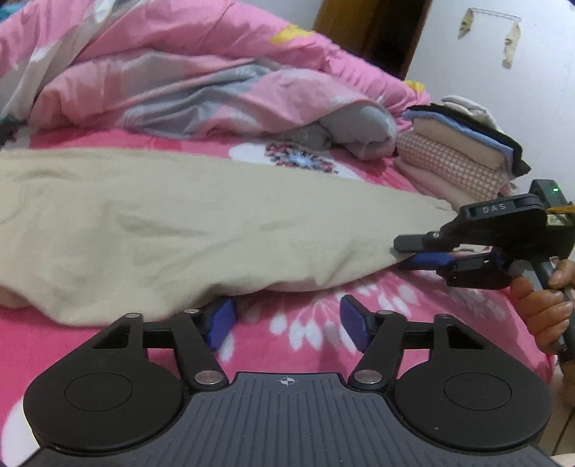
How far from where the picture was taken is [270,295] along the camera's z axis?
7.07 inches

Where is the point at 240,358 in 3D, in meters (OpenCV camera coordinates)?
(-0.026, 0.066, 0.134)

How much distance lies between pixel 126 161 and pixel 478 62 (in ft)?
6.472

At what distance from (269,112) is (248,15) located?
205 millimetres

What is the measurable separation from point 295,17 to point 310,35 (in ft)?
6.711

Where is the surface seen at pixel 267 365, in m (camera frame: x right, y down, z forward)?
(-0.011, 0.070, 0.135)

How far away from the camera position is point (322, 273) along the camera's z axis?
0.191 m

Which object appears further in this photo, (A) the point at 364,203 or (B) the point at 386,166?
(B) the point at 386,166

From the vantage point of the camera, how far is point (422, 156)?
553mm

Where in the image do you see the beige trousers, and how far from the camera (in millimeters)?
(172, 230), 187 millimeters

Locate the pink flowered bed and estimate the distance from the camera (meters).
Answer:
(316,327), 0.167 meters

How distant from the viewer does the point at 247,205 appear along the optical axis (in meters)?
0.253

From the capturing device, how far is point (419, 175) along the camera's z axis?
1.921ft

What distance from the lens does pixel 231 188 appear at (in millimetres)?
276

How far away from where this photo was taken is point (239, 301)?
16.8cm

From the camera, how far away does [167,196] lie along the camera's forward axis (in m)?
0.227

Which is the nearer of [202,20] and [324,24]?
[202,20]

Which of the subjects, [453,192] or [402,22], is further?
[402,22]

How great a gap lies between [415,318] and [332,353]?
0.289ft
